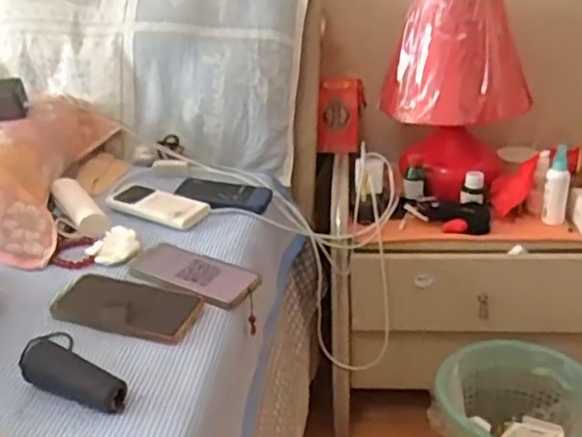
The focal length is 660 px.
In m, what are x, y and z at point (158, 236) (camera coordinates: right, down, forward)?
(-0.180, 0.024, 0.895)

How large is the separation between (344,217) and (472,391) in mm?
372

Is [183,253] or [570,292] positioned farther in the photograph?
[570,292]

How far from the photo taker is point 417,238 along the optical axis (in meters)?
1.104

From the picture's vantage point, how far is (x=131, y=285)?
0.792m

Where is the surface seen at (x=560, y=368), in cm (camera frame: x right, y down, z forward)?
(44.3, 24.7, 108.1)

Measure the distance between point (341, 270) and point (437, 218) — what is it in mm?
197

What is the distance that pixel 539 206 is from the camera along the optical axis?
1.170 meters

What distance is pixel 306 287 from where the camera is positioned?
115.4 cm

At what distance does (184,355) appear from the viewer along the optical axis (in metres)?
0.686

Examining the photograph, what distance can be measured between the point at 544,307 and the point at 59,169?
817mm

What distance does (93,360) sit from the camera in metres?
0.689

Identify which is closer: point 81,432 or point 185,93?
point 81,432

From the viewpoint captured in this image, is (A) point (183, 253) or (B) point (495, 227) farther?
(B) point (495, 227)

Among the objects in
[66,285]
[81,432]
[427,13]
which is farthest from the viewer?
[427,13]

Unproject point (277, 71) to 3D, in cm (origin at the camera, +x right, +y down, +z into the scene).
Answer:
(-2.4, -25.4, 114.1)

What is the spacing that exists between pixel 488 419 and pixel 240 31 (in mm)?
788

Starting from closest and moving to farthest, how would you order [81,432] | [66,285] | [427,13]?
[81,432] → [66,285] → [427,13]

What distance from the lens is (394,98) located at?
1.158 m

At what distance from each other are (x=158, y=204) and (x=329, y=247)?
28.3 centimetres

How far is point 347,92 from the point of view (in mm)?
1370

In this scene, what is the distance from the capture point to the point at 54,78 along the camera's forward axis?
1.146 metres

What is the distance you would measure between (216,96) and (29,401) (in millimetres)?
631
